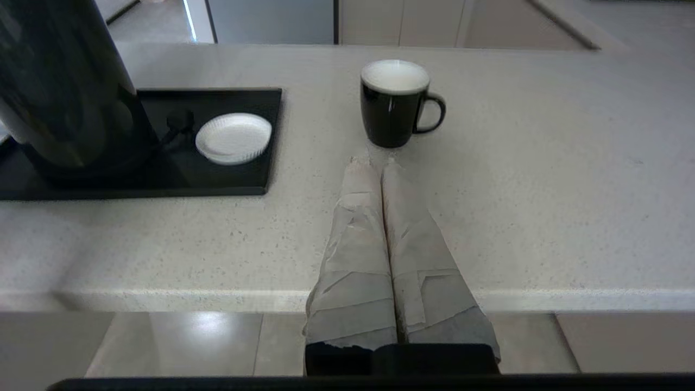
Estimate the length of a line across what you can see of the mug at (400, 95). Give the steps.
True size ~ 10.9 cm
Opposite edges: (395, 59), (408, 140)
Size in the image = sqrt((408 - 395)**2 + (140 - 59)**2) = 82 px
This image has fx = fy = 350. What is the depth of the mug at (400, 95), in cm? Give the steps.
Distance from the camera = focal length * true size / size in the image = 350 * 10.9 / 82 = 46.5 cm
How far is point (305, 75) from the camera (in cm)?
61.7
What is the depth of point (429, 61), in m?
0.692
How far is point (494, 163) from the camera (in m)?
0.476
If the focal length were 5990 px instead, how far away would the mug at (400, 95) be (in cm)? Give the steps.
Distance from the camera = focal length * true size / size in the image = 5990 * 10.9 / 82 = 796.2 cm
